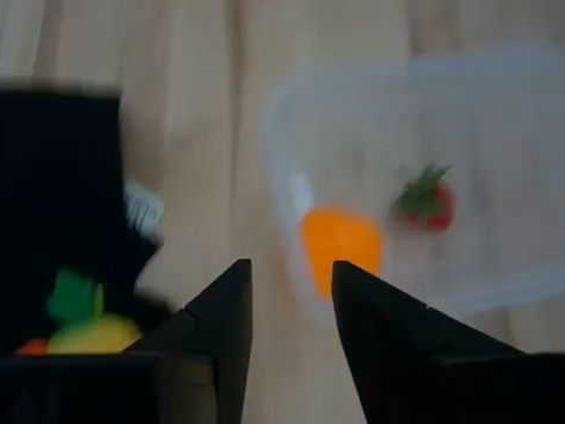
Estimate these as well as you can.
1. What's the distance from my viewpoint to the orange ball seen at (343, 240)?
207 millimetres.
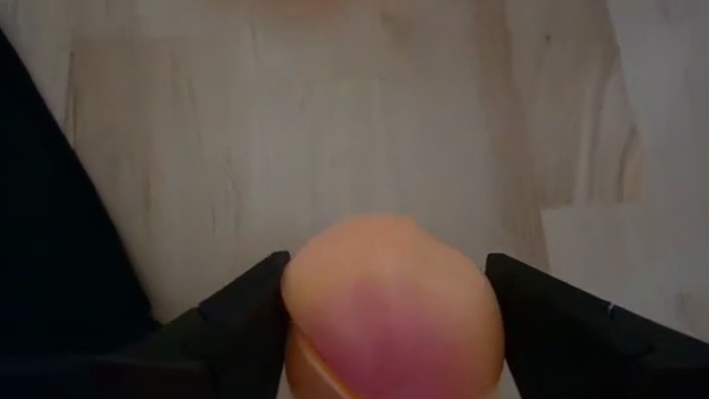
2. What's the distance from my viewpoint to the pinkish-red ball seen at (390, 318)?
83 millimetres.
